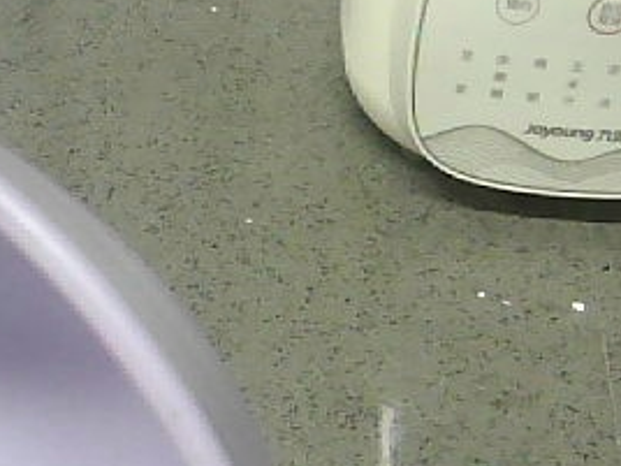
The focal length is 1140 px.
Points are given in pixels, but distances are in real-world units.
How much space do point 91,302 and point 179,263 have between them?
42.2 centimetres

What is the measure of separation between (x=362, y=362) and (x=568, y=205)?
5.67 inches

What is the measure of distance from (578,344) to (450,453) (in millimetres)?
83

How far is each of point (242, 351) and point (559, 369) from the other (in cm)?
13.1

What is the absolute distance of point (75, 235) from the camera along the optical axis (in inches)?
3.50

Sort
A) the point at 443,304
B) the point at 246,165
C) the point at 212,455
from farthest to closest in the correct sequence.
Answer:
the point at 246,165
the point at 443,304
the point at 212,455

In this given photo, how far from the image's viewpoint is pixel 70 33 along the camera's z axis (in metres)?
0.630

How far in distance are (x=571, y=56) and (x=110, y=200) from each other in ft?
0.707

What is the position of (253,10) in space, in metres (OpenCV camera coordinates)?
(-0.032, -0.125, 0.656)

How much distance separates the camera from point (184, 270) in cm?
50.2

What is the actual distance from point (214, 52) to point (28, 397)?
498 millimetres

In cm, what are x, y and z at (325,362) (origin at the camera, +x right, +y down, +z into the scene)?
(0.6, 5.3, 46.8)

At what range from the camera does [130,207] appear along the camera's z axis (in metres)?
0.531

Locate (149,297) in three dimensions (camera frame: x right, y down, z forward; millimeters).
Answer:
(-13, 5, 96)

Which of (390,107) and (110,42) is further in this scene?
(110,42)

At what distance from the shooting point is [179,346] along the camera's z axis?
0.091 m

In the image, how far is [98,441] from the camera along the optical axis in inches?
5.45

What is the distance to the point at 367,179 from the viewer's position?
1.816 ft

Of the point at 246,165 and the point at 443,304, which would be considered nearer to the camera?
the point at 443,304

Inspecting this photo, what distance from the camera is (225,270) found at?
1.651ft

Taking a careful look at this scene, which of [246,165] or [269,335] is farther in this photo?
[246,165]

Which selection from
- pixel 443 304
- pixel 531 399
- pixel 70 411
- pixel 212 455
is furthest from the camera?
pixel 443 304

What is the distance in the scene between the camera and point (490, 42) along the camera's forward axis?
473mm
